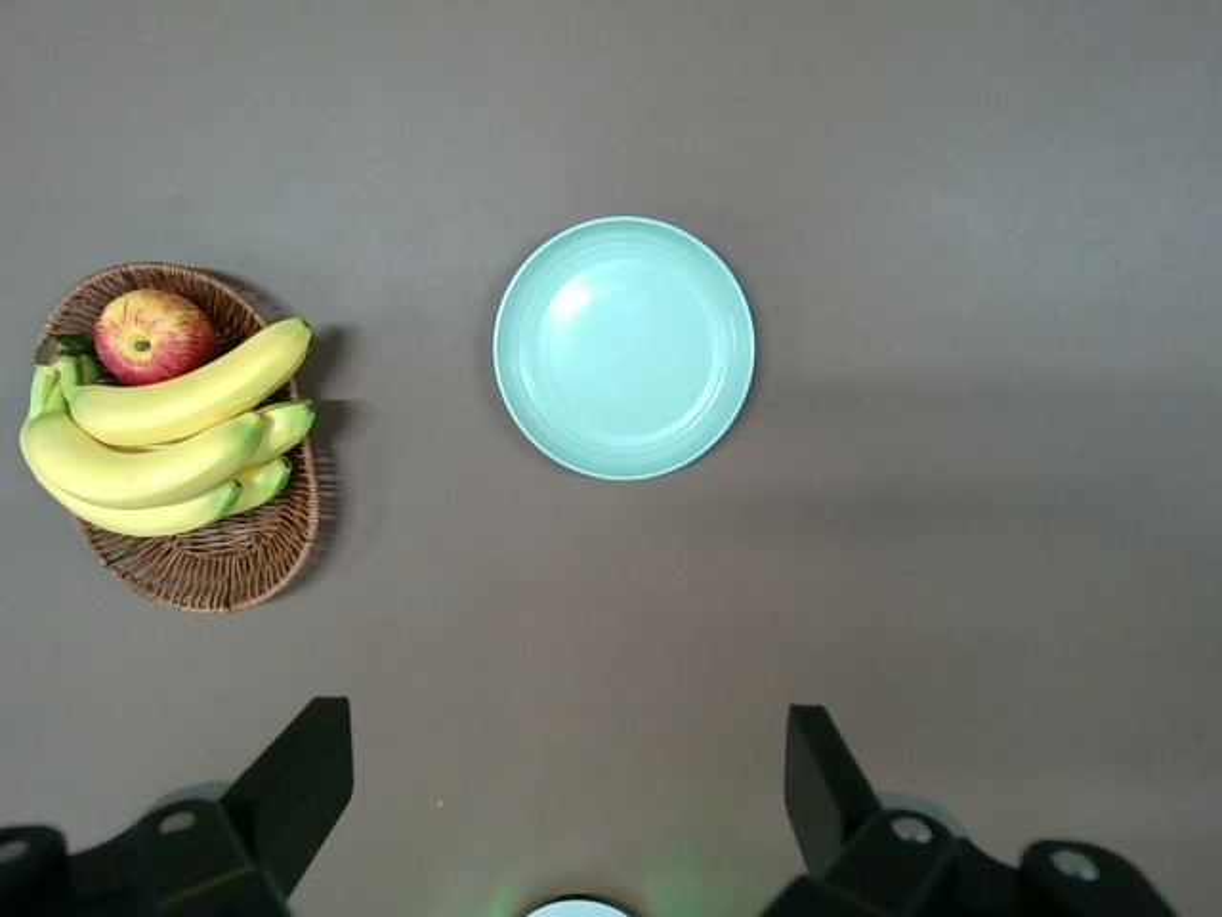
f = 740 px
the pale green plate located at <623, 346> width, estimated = 0.200 meters.
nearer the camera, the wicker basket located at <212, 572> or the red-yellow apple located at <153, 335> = The red-yellow apple.
